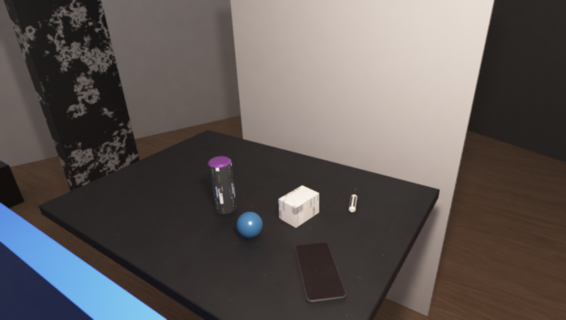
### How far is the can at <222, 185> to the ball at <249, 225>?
12.9 centimeters

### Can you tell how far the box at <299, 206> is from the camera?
78.5 centimeters

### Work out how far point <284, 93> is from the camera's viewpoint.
135.1 centimeters

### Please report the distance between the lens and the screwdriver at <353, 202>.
85.7 centimeters

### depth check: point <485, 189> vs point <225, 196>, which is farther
point <485, 189>

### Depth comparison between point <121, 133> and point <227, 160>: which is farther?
point <121, 133>

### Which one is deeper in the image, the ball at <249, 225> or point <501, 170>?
point <501, 170>

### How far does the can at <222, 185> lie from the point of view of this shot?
81.8 centimeters

